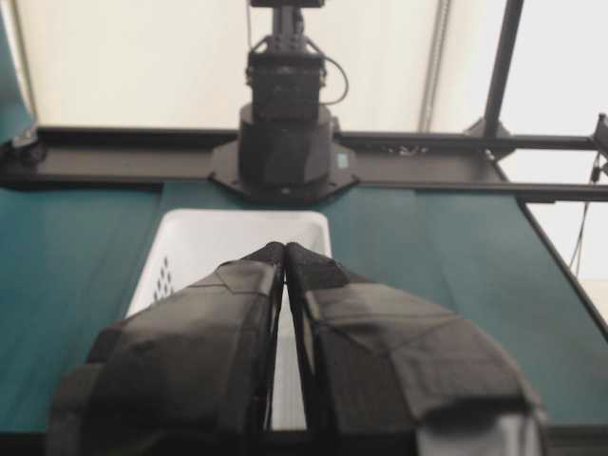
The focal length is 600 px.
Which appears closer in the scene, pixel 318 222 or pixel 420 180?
pixel 318 222

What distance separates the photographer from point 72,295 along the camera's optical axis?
21.11 inches

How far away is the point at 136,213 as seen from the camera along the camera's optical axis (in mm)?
666

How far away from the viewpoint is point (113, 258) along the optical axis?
1.927 ft

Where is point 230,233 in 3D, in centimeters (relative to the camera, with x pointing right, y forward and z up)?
(-5.0, 48.3, -0.7)

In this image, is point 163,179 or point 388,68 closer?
point 163,179

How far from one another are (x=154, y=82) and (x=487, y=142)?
2.057ft

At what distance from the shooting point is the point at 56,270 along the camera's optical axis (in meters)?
0.571

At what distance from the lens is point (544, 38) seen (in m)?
1.089

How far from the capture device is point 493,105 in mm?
760

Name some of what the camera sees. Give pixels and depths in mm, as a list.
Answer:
- basket (238, 233): 483 mm

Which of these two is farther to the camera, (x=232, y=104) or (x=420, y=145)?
(x=232, y=104)

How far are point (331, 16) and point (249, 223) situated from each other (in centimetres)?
66.5

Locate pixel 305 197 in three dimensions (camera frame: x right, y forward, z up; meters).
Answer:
(0.013, 0.650, 0.028)

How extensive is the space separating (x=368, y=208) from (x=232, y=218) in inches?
9.05

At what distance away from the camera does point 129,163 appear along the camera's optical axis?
729 mm

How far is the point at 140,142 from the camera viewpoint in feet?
2.554

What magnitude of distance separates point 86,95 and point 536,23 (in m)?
0.823
